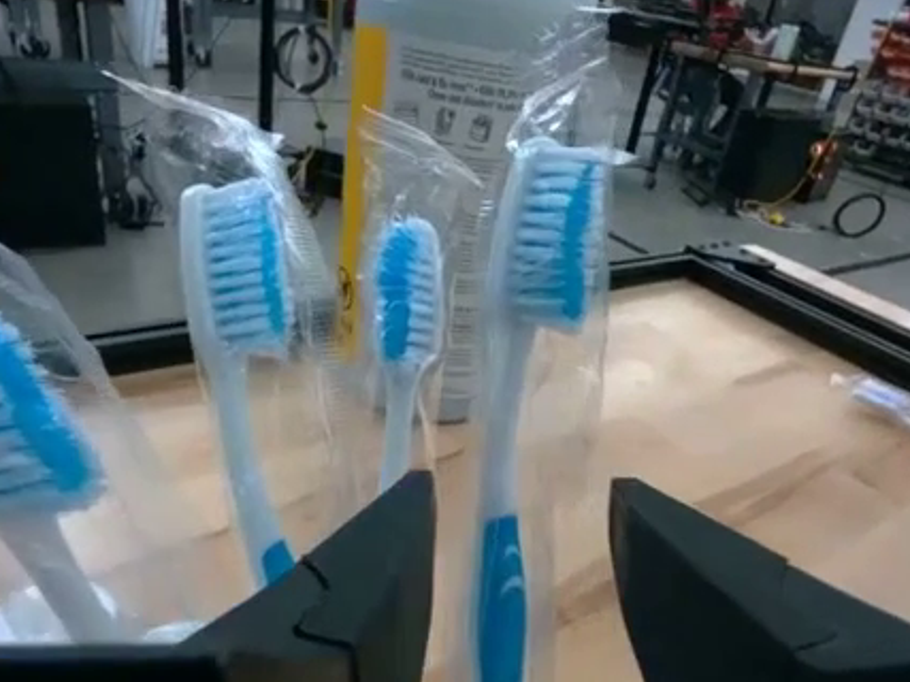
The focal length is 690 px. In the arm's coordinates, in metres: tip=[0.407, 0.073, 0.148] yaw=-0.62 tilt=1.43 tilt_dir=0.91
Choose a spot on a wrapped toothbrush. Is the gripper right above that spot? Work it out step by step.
Wrapped toothbrush: pixel (531, 314)
Where the gripper would land: (508, 545)
Offset right in the image ≈ -0.005 m, ignoring height (the point only appears right of the landing spot because of the viewpoint)
Offset up in the image ≈ 0.015 m
Image right, in the arm's axes = (cos(yaw), sin(yaw)) = (cos(-0.62), sin(-0.62)) = (0.814, -0.581)
Image up, in the arm's axes = (-sin(yaw), cos(yaw)) = (0.581, 0.814)
Move = offset right × image right + offset up × image up = -0.005 × (0.814, -0.581) + 0.015 × (0.581, 0.814) = (0.005, 0.015) m
Goal = tip + move = (0.407, 0.073) + (0.005, 0.015) = (0.412, 0.088) m
Distance to move = √(0.005² + 0.015²) = 0.016 m
Lined up (within 0.02 m)? 0.016 < 0.02, so yes
